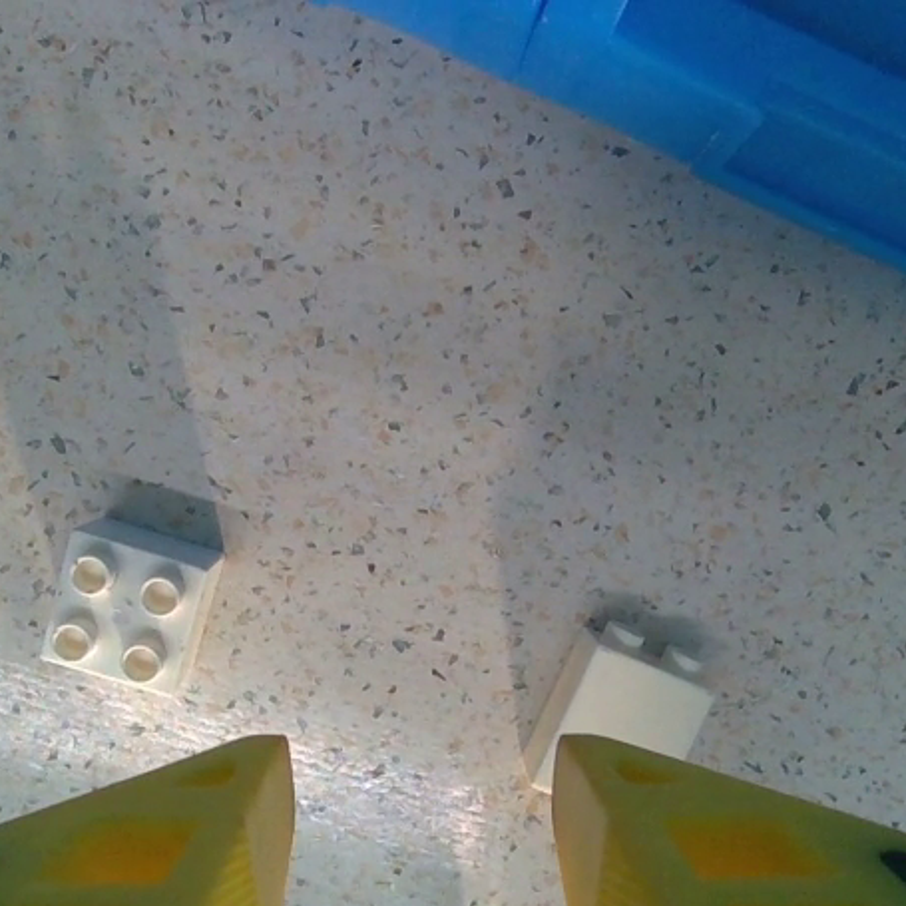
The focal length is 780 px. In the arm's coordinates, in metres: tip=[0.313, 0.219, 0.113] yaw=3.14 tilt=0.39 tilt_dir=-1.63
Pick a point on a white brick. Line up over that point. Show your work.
White brick: pixel (626, 701)
Spot straight below the gripper: (411, 595)
Gap right in the image ~ 0.050 m
Gap up in the image ~ -0.023 m
Image right, in the arm's axes = (cos(yaw), sin(yaw)) = (cos(3.14), sin(3.14)) = (-1.000, 0.002)
Image up, in the arm's axes = (-sin(yaw), cos(yaw)) = (-0.002, -1.000)
Move = gap right * image right + gap up * image up = 0.050 * (-1.000, 0.002) + (-0.023) * (-0.002, -1.000) = (-0.050, 0.023) m
Target = tip + move = (0.313, 0.219) + (-0.050, 0.023) = (0.263, 0.242) m
Length of the move = sqrt((-0.050)**2 + 0.023**2) = 0.055 m
Lined up before the move (within 0.02 m)? 0.055 >= 0.02, so no
